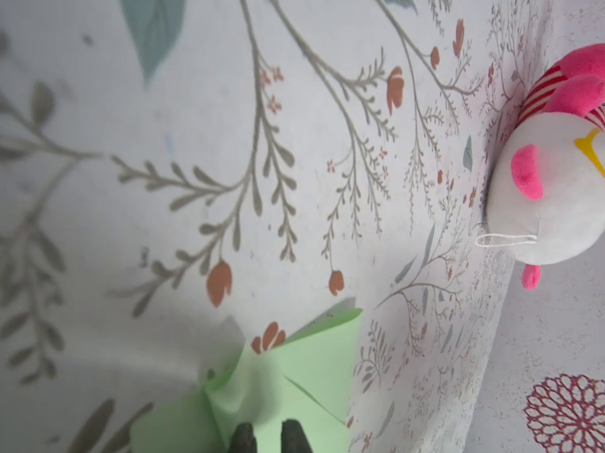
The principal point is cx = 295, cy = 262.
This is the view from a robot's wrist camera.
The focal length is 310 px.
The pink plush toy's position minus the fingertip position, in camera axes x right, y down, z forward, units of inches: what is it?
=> [8.3, -3.9, 5.3]
